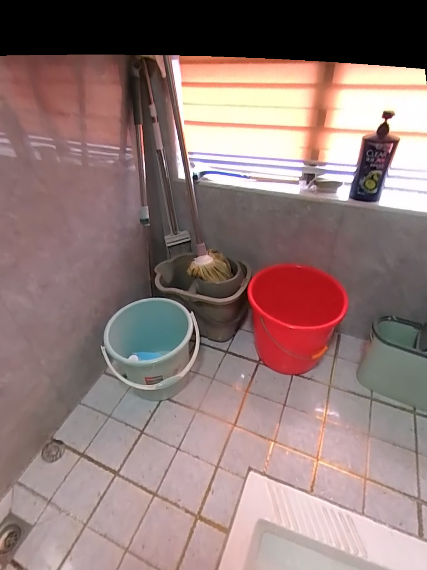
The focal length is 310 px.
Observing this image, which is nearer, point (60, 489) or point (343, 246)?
point (60, 489)

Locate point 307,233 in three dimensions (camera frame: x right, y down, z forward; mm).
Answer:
(370, -201, 1223)

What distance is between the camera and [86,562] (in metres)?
0.86

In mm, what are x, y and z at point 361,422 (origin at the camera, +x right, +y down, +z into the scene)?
(533, 495, 1124)

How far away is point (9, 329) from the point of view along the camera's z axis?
2.892 ft

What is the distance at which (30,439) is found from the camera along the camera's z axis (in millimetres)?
1041

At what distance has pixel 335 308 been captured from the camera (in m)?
1.10

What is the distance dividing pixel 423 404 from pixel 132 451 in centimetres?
104.9

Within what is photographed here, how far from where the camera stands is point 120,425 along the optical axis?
1134 millimetres

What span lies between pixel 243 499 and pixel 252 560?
14.3 centimetres

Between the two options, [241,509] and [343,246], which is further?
[343,246]

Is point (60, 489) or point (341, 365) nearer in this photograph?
point (60, 489)

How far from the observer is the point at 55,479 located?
1.01 metres

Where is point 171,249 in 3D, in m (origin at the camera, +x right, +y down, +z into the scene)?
(-0.200, -0.168, 1.501)

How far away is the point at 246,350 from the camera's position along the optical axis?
1358 mm

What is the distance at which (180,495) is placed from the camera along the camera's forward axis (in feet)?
3.18

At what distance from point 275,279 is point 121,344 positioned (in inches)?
25.85

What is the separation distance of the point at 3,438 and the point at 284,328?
0.94m

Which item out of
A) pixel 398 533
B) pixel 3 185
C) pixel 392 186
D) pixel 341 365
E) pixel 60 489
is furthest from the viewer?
pixel 341 365

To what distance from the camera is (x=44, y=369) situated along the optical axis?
3.374 ft

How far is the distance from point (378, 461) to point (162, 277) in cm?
103.4

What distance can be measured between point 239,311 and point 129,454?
0.67m

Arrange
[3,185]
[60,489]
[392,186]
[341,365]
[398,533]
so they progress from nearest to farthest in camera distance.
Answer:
[3,185]
[398,533]
[60,489]
[392,186]
[341,365]
